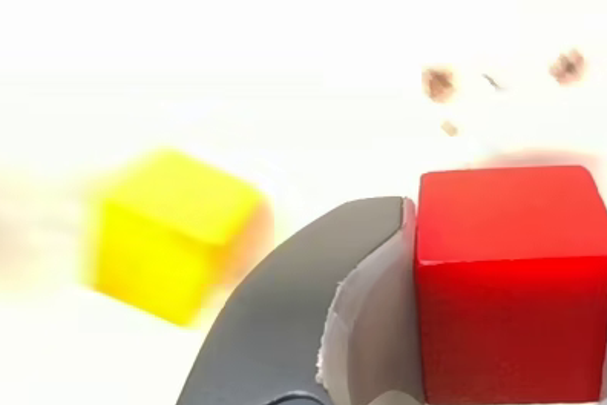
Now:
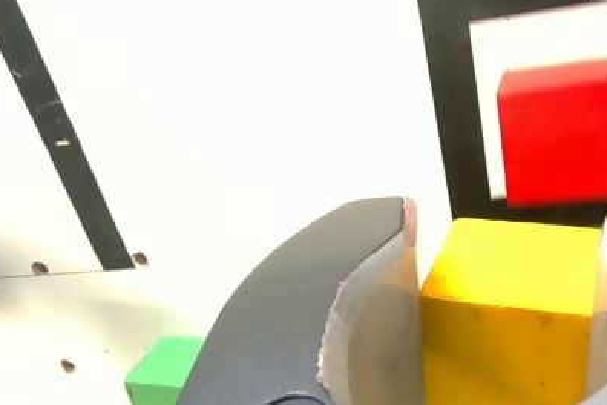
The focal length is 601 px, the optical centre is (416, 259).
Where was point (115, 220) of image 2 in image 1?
out of view
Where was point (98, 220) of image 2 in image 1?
out of view
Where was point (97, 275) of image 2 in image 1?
out of view
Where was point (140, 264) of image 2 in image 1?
out of view
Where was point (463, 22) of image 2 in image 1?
out of view
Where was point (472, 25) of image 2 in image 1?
out of view
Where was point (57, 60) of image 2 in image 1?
out of view
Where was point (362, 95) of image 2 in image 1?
out of view
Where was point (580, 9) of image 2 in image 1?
out of view
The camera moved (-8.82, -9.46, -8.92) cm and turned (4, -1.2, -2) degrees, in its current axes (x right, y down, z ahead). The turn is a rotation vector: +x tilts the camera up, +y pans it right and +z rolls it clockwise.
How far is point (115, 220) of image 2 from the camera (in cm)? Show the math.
In image 1: out of view, so can't triangulate
Depth ≈ 29.7 cm
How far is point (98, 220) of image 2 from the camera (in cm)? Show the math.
In image 1: out of view, so can't triangulate
Depth ≈ 29.9 cm
